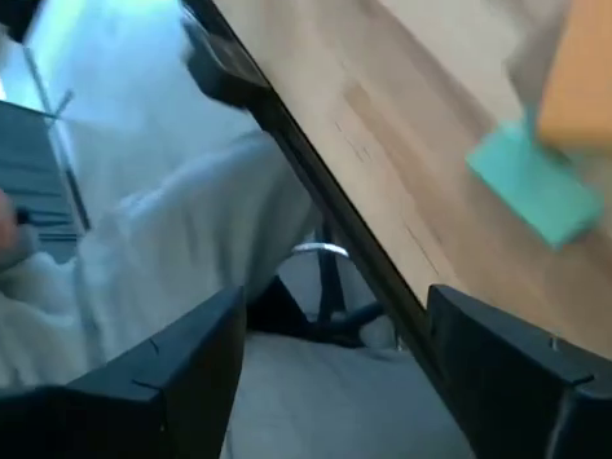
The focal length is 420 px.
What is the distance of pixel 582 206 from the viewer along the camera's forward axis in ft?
0.62

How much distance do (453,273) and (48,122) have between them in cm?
288.0

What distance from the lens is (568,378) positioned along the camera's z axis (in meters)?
0.06

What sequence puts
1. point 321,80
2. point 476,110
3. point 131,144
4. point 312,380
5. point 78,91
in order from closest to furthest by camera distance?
point 476,110, point 321,80, point 312,380, point 131,144, point 78,91

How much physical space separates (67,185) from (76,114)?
412 millimetres

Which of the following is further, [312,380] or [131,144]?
[131,144]

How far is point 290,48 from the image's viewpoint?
0.31m

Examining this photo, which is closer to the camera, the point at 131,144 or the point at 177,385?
the point at 177,385

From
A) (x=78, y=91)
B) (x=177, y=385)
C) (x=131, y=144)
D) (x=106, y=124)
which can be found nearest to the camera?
(x=177, y=385)

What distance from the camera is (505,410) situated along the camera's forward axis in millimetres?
72

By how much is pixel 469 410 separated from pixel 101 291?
536 millimetres

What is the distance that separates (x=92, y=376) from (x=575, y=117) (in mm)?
130

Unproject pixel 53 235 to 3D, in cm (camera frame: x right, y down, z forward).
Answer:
(-120.9, 3.1, 199.4)

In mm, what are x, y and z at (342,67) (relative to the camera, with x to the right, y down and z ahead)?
(25, -110, 285)

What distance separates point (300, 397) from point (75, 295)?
1.048 feet

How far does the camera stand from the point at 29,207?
201.3 centimetres

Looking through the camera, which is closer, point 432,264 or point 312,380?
point 432,264

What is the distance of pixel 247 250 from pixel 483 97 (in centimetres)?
37.5

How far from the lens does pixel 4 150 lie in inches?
84.11

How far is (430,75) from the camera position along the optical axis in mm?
249

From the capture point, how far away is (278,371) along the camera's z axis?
48.7cm

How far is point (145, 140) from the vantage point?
1.94m

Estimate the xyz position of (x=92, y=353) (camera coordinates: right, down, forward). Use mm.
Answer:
(-256, 149, 499)
